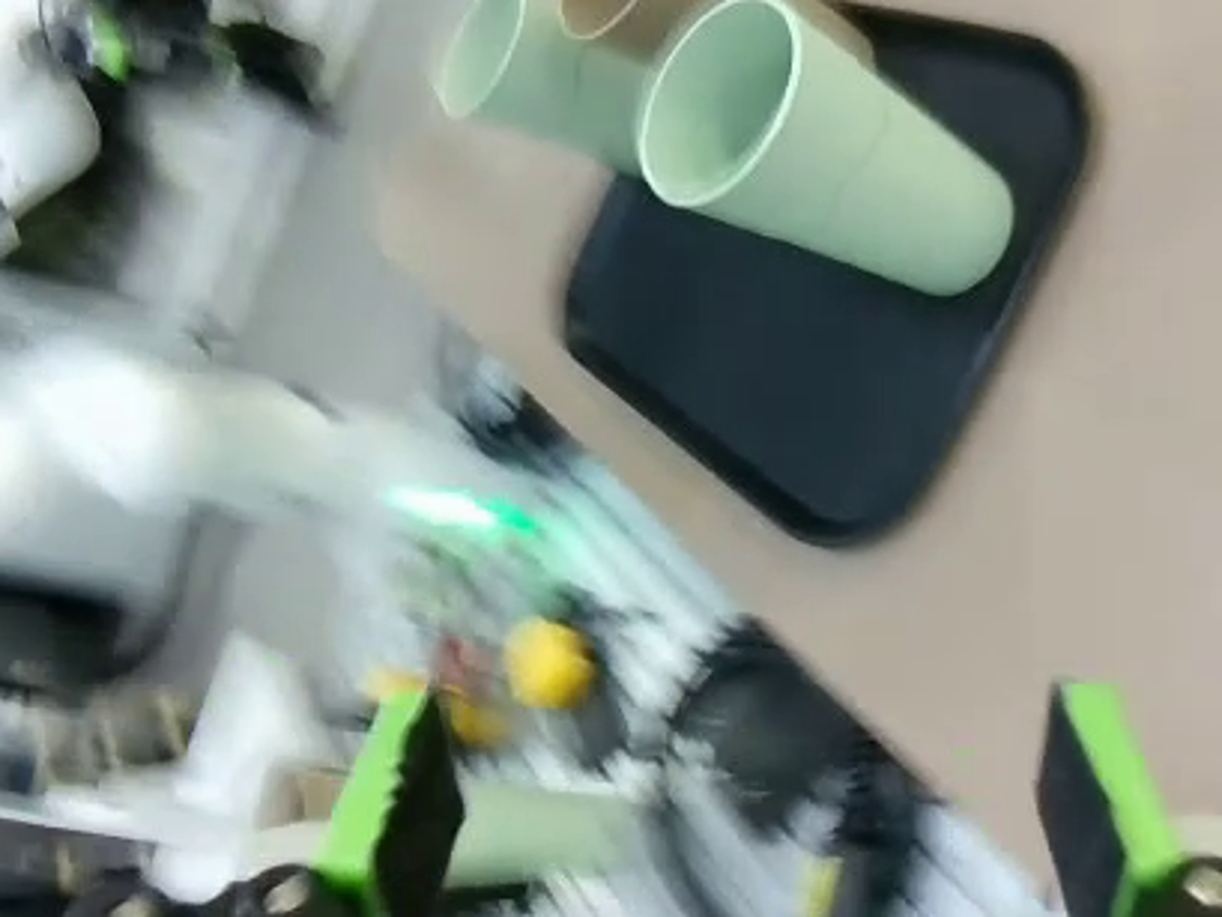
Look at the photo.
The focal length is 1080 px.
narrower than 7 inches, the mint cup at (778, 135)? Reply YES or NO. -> YES
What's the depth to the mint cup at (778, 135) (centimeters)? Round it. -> approximately 37 centimeters
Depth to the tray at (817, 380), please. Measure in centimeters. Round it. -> approximately 54 centimeters
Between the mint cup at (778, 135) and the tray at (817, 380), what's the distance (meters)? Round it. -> approximately 0.20 meters
